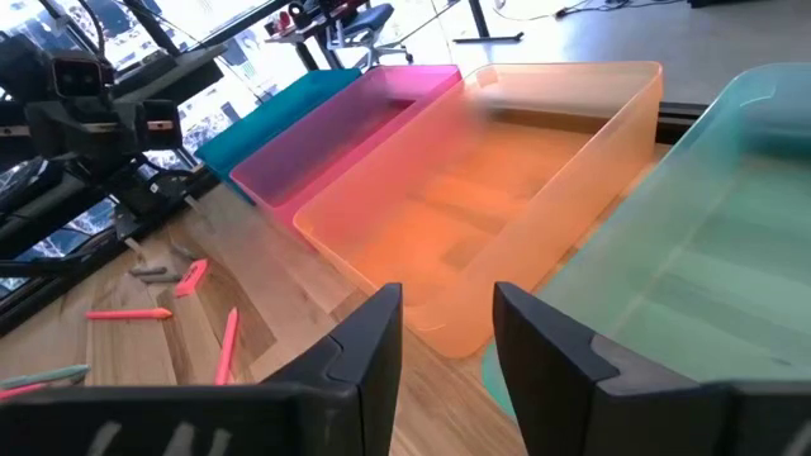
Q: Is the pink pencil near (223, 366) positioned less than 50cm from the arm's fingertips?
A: yes
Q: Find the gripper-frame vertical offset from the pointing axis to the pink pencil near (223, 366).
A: 17.2cm down
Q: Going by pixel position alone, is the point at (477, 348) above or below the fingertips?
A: below
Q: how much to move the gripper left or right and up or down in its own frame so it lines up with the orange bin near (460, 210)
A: 3.1cm right and 5.9cm down
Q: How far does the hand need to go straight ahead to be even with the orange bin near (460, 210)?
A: 25.6cm
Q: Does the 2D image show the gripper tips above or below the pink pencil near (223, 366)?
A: above
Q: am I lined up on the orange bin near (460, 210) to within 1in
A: no
